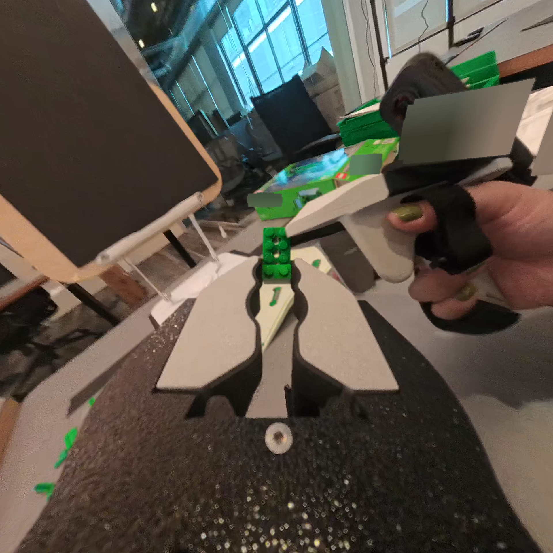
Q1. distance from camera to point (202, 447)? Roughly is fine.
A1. About 5 cm.

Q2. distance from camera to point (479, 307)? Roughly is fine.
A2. About 14 cm.

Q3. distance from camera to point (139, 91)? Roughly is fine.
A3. About 41 cm.

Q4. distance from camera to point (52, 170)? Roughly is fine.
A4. About 35 cm.

